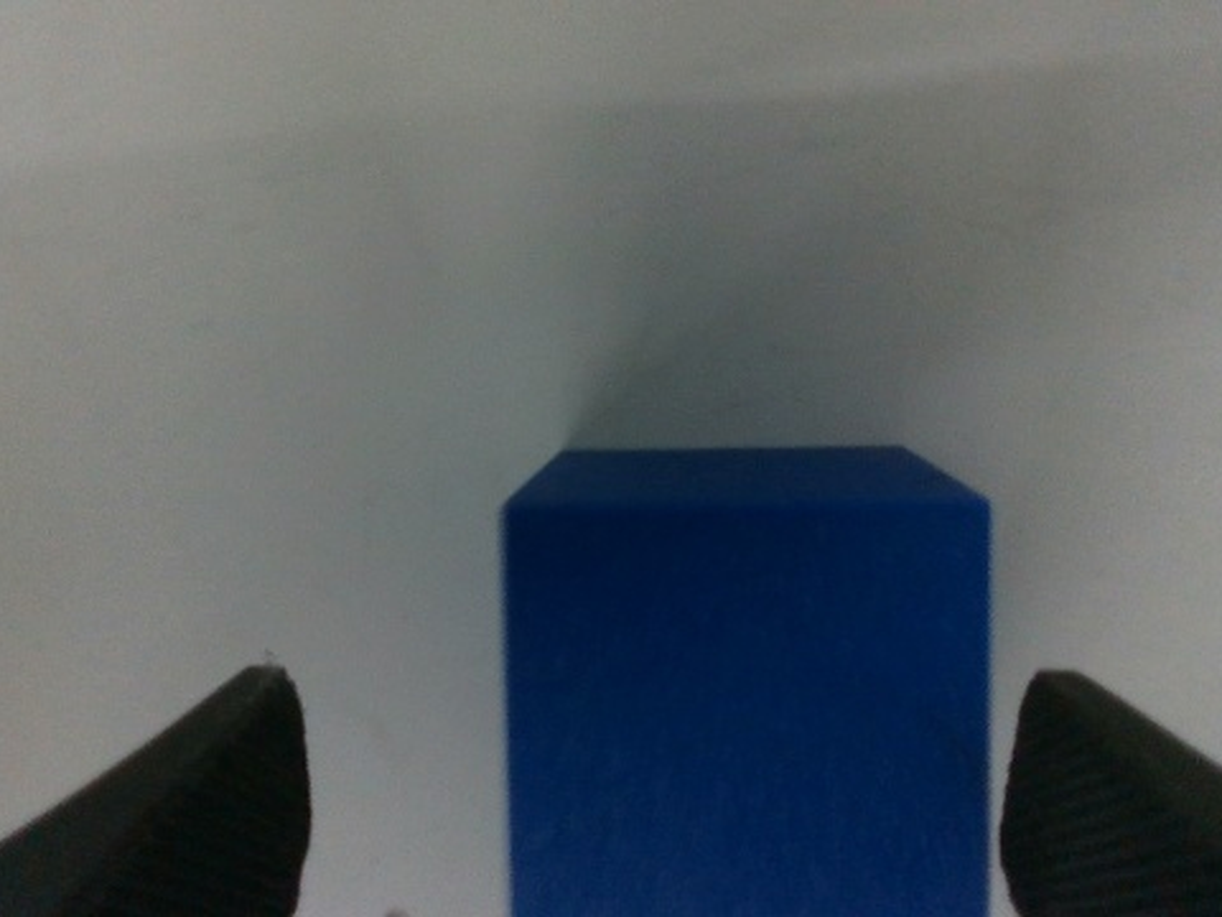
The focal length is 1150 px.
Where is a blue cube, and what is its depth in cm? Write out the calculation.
Position in the image: (747, 584)
Edges: (507, 682), (986, 682)
Size in the image = 986 - 507 = 479 px
Physical size ≈ 5.0 cm
Distance = focal length * physical size / size in the image = 1150 * 5.0 / 479 = 12.0 cm
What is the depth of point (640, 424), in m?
0.165
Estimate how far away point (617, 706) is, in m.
0.122
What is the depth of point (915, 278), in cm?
16.1
